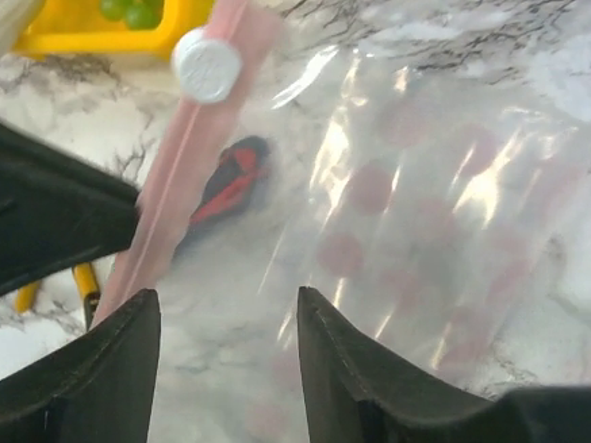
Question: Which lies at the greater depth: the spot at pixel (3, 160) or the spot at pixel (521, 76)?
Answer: the spot at pixel (521, 76)

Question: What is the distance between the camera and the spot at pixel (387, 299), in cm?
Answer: 30 cm

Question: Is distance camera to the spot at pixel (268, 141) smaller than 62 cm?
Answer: yes

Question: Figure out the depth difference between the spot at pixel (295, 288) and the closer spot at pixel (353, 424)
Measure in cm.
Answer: 26 cm

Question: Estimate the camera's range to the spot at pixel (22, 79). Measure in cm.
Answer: 46 cm

